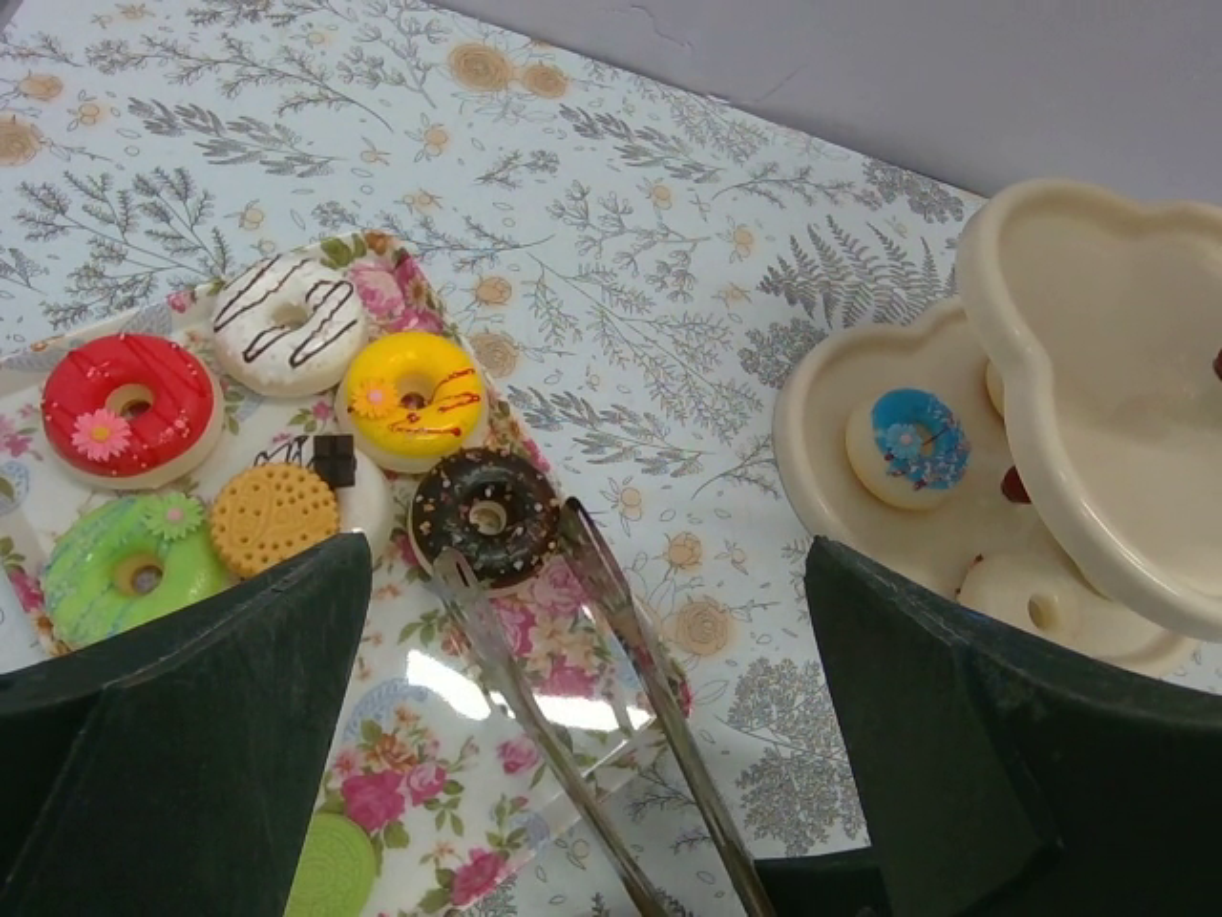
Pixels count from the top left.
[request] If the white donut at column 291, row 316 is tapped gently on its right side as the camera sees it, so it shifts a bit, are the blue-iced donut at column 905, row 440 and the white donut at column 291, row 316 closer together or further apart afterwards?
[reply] Further apart
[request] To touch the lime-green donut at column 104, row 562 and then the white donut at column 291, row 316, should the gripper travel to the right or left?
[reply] Right
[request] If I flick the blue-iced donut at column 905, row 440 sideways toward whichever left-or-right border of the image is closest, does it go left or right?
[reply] Right
